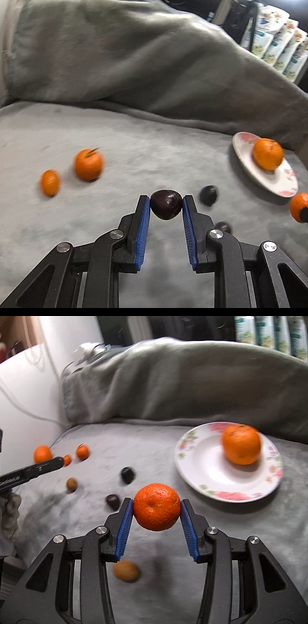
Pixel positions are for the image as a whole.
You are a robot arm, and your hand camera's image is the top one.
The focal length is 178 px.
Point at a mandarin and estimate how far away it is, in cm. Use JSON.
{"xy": [299, 205], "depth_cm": 16.9}
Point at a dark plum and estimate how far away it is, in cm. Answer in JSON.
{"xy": [166, 204], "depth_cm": 11.5}
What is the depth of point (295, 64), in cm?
46.0
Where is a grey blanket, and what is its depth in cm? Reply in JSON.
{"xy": [25, 236], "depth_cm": 11.8}
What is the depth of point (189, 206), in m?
0.11
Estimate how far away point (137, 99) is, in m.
0.32
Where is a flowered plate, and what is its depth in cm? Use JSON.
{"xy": [281, 183], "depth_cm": 31.7}
